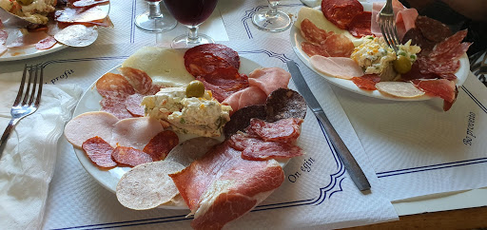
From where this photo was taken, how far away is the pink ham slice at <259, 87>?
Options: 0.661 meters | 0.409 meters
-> 0.661 meters
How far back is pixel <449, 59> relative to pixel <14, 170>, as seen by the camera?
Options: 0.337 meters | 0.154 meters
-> 0.154 meters
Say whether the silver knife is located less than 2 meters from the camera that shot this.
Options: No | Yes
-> Yes
